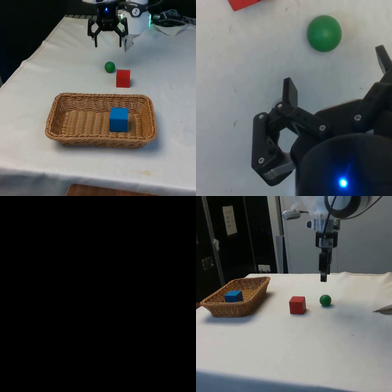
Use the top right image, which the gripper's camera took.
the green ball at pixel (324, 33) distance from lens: 29.7cm
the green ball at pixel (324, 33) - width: 4.2cm
